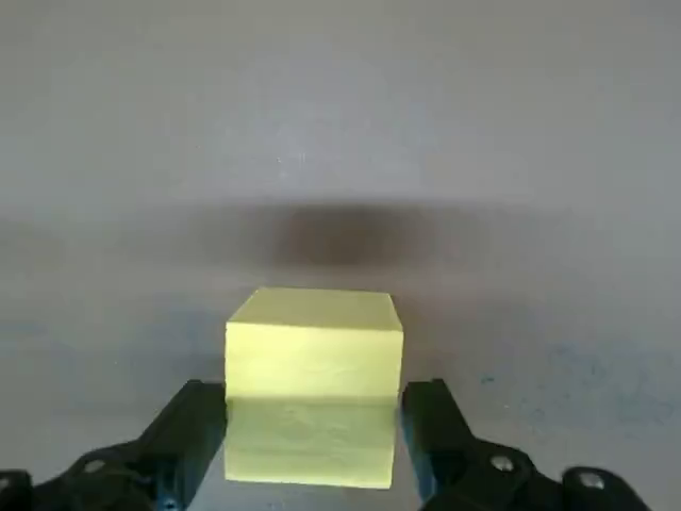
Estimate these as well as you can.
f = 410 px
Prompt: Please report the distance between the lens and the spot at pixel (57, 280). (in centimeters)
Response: 19.8

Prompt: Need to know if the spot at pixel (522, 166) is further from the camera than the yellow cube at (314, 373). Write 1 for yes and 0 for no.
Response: 1

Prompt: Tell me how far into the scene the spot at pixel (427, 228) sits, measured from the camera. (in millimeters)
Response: 195

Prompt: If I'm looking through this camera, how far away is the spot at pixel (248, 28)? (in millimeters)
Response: 182

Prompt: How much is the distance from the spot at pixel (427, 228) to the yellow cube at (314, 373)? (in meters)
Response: 0.092

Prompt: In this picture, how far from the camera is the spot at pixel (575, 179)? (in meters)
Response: 0.191

